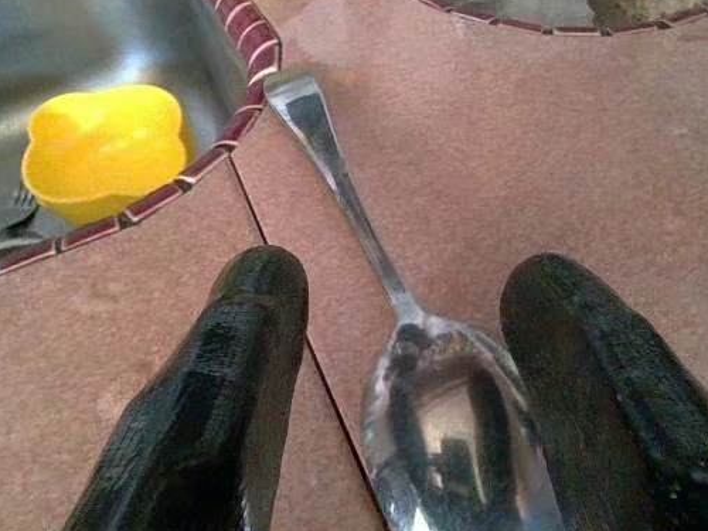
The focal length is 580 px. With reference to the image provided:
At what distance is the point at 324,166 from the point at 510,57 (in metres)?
0.086

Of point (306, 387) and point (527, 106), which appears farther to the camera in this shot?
point (527, 106)

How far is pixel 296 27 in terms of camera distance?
0.793ft

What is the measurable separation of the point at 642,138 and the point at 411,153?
0.243 feet

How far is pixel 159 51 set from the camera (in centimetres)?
43.6

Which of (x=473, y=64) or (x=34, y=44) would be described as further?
(x=34, y=44)

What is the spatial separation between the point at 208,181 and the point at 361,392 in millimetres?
91

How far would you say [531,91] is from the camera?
19.8 centimetres

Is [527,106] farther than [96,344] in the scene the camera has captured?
Yes

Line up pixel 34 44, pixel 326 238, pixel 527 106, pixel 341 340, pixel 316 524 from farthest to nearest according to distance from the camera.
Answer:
pixel 34 44 > pixel 527 106 > pixel 326 238 > pixel 341 340 > pixel 316 524

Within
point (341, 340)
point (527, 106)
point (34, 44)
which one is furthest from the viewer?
point (34, 44)

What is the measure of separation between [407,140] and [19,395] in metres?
0.135

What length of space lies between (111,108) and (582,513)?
0.397m

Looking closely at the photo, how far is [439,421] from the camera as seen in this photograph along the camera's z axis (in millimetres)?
126

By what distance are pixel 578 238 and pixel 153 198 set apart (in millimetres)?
133

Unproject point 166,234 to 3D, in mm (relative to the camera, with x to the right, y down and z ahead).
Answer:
(-58, -10, 177)

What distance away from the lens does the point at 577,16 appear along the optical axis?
0.413 meters

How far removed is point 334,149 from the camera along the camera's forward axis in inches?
7.50

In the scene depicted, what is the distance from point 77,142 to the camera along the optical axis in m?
0.387

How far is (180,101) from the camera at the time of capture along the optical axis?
43.4cm

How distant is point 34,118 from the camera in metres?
0.385

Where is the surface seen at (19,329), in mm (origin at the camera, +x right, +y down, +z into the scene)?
(-94, 18, 163)

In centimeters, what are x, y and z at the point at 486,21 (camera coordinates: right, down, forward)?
(5.4, -9.9, 22.7)
